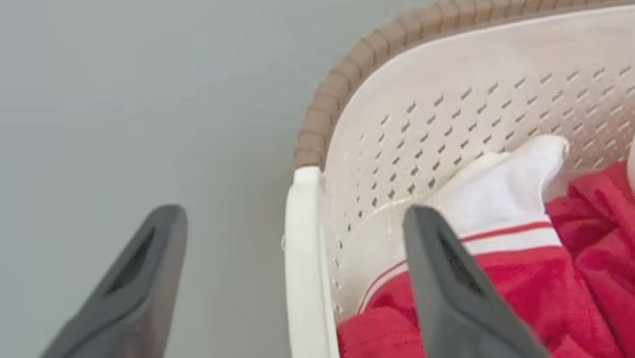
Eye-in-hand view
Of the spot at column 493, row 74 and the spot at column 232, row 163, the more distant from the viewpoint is the spot at column 232, row 163.
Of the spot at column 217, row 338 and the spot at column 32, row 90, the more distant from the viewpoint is the spot at column 32, row 90.
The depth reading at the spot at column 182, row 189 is 31 centimeters.
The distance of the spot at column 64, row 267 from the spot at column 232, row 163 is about 11 centimeters.
